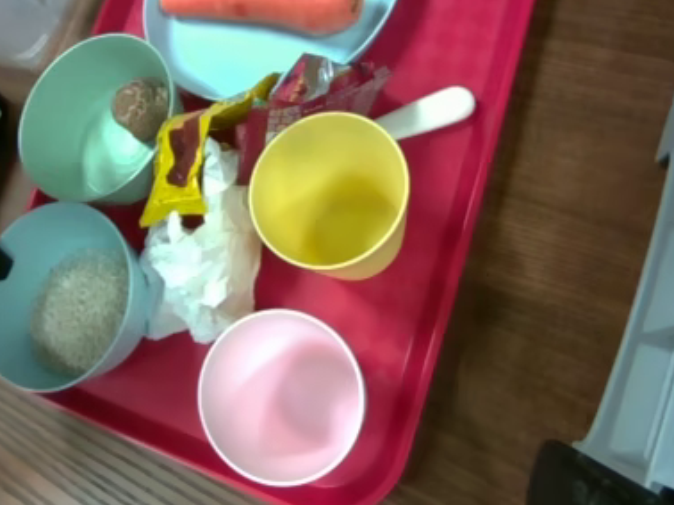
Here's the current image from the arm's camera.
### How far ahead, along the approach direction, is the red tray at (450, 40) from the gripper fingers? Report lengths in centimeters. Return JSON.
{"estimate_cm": 30.7}

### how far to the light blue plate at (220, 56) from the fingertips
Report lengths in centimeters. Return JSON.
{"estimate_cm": 35.9}

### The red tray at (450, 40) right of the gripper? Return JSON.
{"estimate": true}

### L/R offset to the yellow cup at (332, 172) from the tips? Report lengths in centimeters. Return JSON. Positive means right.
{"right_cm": 4.2}

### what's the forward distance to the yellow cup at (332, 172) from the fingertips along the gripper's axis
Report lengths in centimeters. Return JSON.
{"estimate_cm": 23.2}

